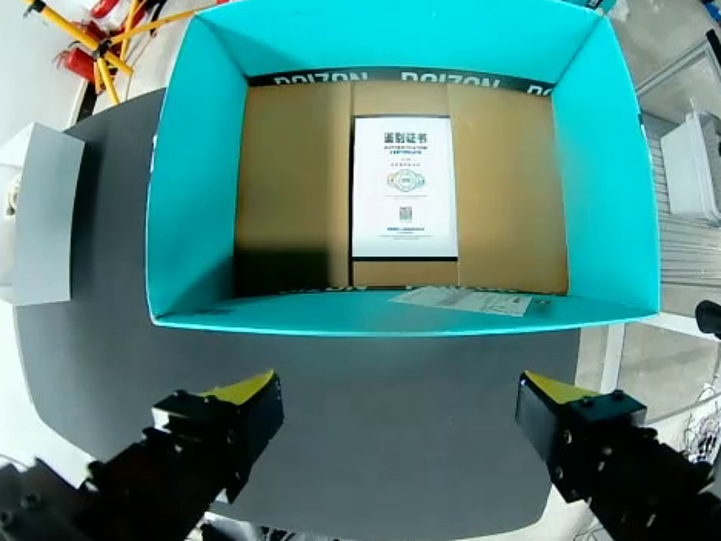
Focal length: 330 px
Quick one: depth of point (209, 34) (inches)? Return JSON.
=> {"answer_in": 9.3}
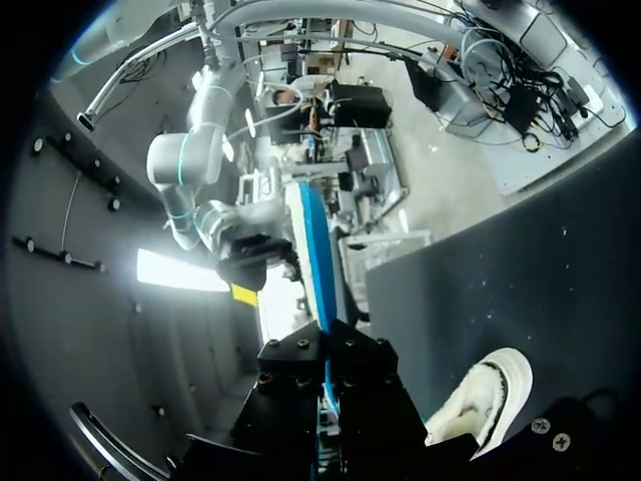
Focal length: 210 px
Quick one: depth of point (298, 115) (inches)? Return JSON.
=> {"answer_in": 73.2}
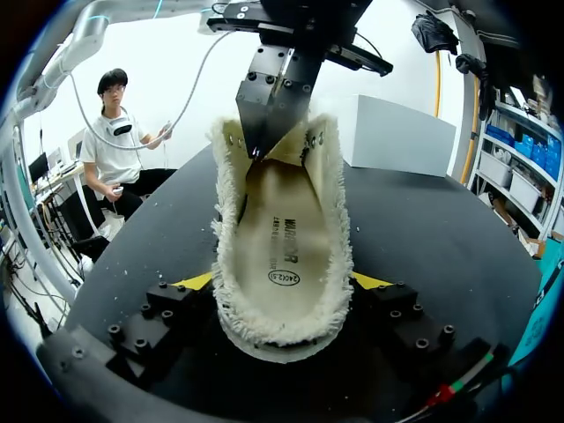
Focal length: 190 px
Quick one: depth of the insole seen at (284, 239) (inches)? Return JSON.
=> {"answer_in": 5.0}
